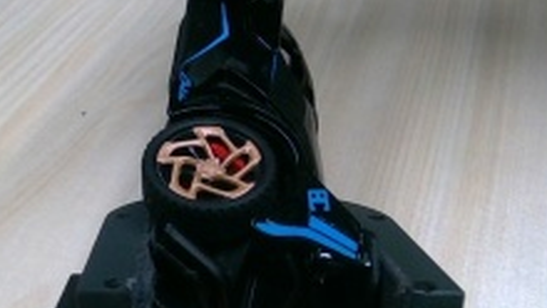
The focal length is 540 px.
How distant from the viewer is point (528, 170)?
0.608ft

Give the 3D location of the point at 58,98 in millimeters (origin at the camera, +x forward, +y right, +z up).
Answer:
(198, -82, 21)

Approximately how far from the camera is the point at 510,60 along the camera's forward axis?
0.228m

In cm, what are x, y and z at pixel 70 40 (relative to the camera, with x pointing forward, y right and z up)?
(22.5, -8.6, 4.8)

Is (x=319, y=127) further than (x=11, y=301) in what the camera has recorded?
Yes

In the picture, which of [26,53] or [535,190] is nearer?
[535,190]

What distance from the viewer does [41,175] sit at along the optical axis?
0.170 meters

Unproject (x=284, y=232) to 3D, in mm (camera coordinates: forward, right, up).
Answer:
(75, 1, -11)

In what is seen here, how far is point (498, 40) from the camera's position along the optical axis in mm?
238

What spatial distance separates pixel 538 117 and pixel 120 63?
15.5cm

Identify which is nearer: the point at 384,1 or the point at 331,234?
the point at 331,234

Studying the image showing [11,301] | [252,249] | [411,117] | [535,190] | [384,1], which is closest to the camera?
[252,249]

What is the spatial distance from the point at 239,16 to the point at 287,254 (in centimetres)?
5.4

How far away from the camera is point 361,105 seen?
0.204 meters

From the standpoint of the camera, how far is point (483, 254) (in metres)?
0.160

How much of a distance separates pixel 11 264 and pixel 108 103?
0.075 meters

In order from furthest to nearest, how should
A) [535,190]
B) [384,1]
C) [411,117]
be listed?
[384,1] > [411,117] > [535,190]

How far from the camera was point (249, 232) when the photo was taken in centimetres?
7.5

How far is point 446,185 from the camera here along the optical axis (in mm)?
178

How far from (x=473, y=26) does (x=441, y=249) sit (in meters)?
0.122

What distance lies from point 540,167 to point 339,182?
6.5cm

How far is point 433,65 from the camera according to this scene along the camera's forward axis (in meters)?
0.224

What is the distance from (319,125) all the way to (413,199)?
0.043 metres
